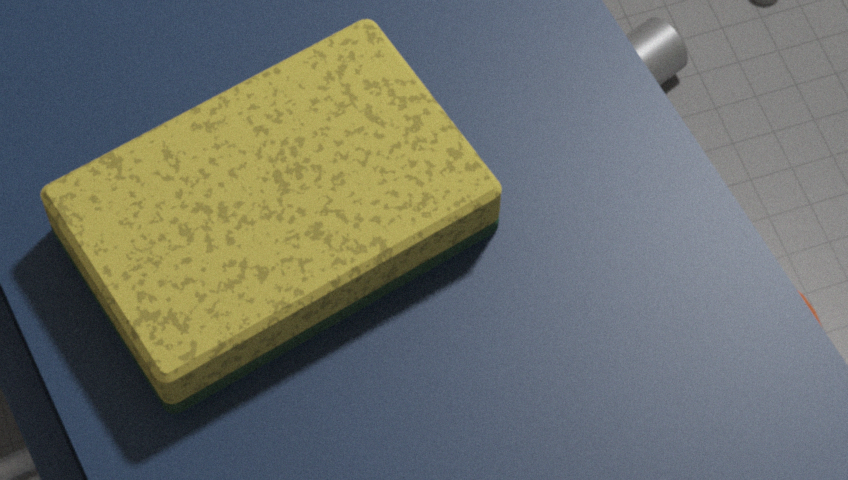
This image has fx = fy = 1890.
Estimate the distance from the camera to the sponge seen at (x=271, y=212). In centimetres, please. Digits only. 54.3
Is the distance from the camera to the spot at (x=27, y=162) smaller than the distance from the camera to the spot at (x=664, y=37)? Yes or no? yes
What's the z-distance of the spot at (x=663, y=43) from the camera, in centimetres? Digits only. 101.4
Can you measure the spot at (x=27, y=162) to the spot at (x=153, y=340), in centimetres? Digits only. 8.9
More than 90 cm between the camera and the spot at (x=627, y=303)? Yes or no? no
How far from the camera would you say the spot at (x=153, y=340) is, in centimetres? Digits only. 52.3
